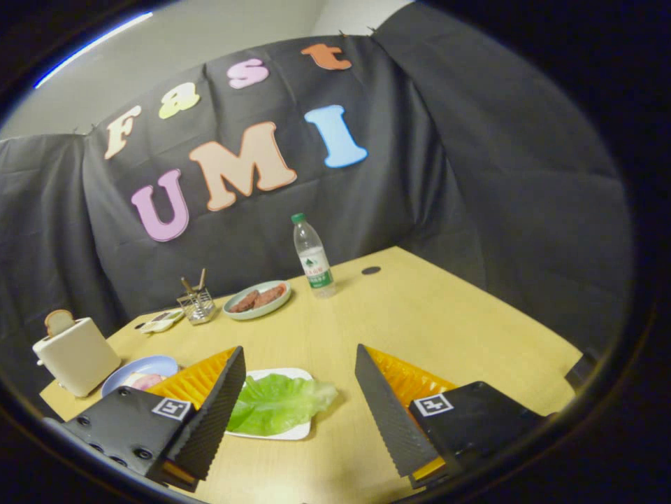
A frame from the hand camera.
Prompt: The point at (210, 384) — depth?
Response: 8.1 centimetres

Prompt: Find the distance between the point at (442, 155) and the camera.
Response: 79.8 centimetres

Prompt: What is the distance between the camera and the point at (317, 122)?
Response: 77.5 centimetres

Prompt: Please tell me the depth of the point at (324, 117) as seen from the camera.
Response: 77.2 centimetres

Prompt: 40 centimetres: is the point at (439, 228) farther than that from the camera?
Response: yes

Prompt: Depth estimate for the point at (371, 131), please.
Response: 79.1 centimetres

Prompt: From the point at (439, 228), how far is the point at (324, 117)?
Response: 68.3 centimetres

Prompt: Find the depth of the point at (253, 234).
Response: 84.7 centimetres

